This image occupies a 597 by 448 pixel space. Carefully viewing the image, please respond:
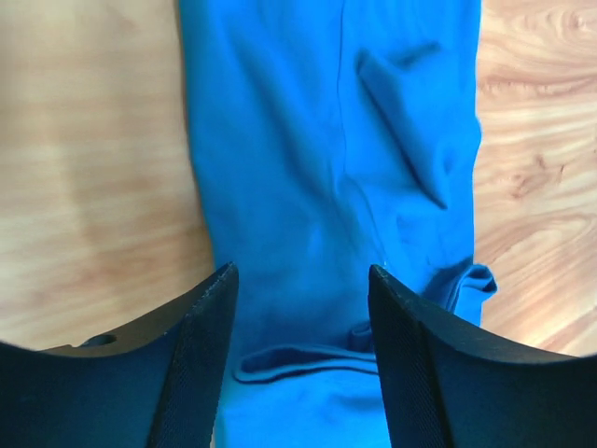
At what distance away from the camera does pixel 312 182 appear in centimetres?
15.8

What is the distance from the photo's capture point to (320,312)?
0.559 feet

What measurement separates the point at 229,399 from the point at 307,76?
140mm

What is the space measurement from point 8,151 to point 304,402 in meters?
0.152

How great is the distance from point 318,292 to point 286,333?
2.4cm

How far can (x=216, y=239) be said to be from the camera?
15.4 cm

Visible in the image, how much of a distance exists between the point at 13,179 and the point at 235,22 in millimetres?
97

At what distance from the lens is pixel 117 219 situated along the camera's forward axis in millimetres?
140

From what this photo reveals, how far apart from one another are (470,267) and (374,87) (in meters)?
0.129

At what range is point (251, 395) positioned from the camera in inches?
6.11

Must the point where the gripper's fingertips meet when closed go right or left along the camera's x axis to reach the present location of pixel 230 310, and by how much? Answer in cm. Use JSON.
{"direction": "left", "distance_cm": 2.6}

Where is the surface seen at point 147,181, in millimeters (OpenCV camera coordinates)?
(-63, -18, 144)

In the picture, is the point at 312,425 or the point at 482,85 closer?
the point at 312,425

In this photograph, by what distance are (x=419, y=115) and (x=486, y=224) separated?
0.140 m

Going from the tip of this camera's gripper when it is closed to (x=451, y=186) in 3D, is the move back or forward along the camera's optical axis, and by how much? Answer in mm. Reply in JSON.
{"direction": "forward", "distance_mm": 56}

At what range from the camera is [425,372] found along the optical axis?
3.13 inches

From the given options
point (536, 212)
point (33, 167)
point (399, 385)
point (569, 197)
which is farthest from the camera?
point (569, 197)

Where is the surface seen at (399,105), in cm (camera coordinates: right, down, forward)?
(4.3, -5.5, 16.6)

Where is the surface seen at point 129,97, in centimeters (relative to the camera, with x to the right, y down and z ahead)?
(-6.7, -4.9, 13.7)

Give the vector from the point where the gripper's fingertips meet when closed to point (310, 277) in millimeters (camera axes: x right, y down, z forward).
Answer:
(4, 3, 18)

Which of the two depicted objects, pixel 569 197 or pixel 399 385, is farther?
pixel 569 197

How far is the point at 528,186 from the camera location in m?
0.298

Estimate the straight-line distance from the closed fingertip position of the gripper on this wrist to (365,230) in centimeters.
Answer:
3.7

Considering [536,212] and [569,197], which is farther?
[569,197]

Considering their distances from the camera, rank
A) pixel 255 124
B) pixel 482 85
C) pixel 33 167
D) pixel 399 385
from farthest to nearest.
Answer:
pixel 482 85
pixel 255 124
pixel 33 167
pixel 399 385

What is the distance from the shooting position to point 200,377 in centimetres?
9.7

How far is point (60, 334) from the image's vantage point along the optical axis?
13.4 centimetres
